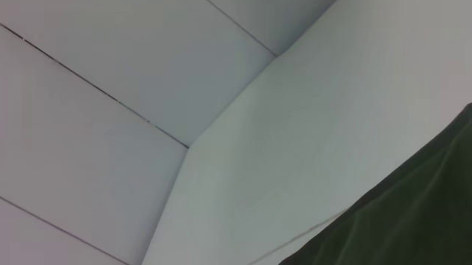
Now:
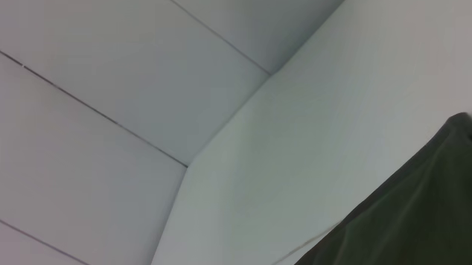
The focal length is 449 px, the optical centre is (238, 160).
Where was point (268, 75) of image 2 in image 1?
[274, 56]
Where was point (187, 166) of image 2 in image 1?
[188, 147]
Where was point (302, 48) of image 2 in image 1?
[310, 29]
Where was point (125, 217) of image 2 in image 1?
[124, 196]
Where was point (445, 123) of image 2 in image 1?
[463, 110]
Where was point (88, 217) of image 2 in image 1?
[88, 195]
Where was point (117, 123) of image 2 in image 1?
[118, 100]
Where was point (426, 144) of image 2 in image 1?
[443, 131]
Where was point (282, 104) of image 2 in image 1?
[288, 86]
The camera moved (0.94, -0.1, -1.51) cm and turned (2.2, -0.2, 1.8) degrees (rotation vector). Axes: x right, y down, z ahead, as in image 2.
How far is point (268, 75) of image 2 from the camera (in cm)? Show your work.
In image 1: (274, 56)
Lens distortion: small
Without the rotation = (274, 56) rotated by (-2.2, 0.2, -1.8) degrees = (272, 73)
Shift in x = 272 − 268 = 4 px, too small to triangulate
Estimated depth ≈ 106.4 cm
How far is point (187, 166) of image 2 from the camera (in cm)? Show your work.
In image 1: (188, 147)
Lens distortion: small
Without the rotation = (188, 147) rotated by (-2.2, 0.2, -1.8) degrees = (189, 166)
Shift in x = 189 − 187 = 2 px, too small to triangulate
Estimated depth ≈ 128.9 cm
